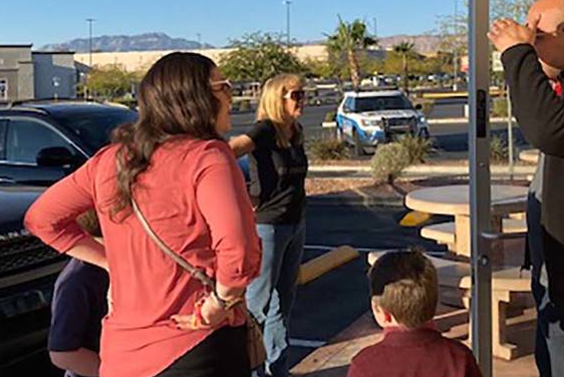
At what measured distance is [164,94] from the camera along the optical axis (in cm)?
246

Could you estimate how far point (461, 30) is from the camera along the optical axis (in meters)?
6.78

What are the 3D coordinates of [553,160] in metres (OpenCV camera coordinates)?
(0.90, -0.09, 2.65)

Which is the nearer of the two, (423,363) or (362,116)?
(423,363)

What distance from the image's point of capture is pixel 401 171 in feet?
47.1

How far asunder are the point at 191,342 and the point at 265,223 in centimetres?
220

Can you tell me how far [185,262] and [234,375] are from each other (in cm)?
39

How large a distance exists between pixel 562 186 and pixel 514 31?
0.59 meters

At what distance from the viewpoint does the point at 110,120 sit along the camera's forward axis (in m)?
8.80

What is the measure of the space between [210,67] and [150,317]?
0.78m

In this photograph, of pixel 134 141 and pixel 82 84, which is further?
pixel 82 84

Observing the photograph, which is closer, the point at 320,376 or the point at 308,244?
the point at 320,376

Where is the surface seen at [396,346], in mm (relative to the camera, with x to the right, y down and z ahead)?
(340, 468, 2431)

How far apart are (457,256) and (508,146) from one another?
256 cm

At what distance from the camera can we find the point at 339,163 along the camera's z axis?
18.3 m

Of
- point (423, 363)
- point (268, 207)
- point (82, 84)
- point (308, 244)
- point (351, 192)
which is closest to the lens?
point (423, 363)

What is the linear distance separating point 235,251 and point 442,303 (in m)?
4.02

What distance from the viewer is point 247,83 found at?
45.3 meters

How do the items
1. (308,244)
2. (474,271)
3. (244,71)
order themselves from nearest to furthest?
(474,271) → (308,244) → (244,71)

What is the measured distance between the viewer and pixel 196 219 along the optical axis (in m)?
2.38

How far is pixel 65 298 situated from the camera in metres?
3.04

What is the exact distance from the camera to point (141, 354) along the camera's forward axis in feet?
7.94

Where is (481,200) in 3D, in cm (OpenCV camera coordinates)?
(75, 5, 303)
